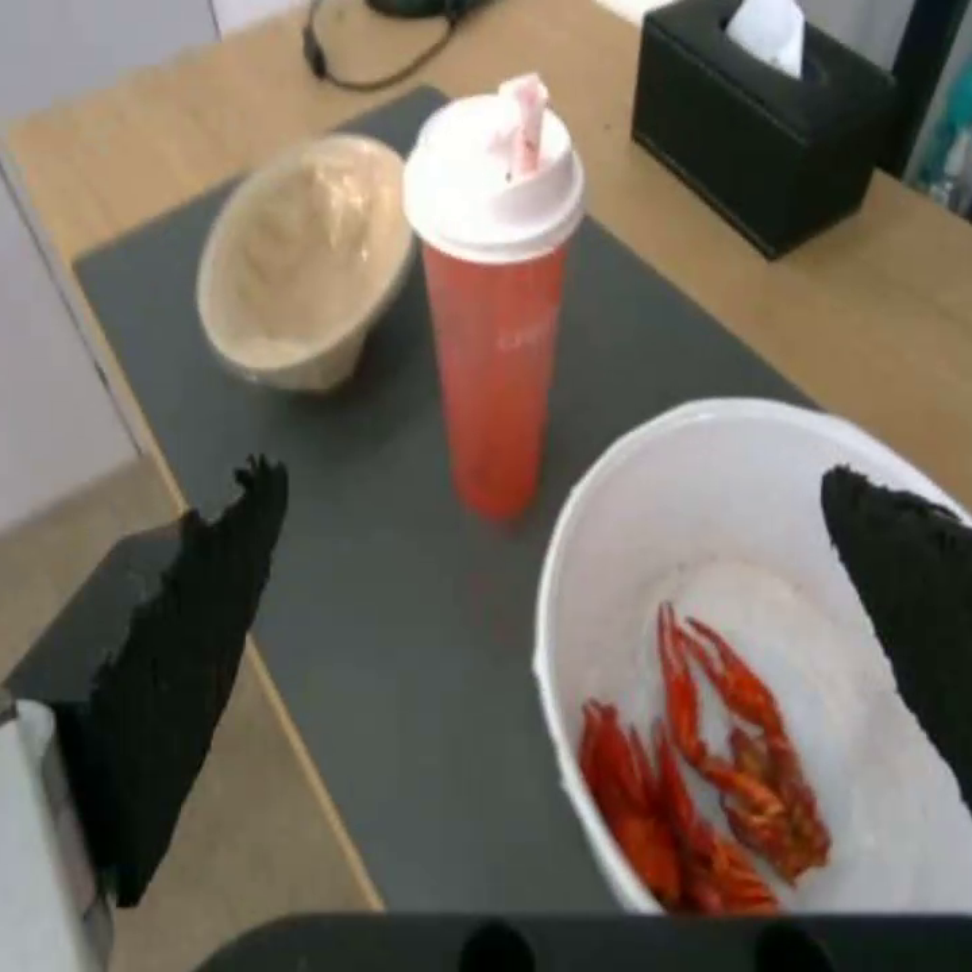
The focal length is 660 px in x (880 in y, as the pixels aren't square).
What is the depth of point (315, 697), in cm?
38.6
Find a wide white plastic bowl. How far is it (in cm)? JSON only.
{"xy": [721, 474], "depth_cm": 38.5}
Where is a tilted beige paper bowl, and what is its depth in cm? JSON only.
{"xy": [301, 262], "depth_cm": 53.8}
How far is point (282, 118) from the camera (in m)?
0.70
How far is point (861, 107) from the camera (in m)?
0.55
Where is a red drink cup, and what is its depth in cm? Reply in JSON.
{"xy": [496, 292], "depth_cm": 31.9}
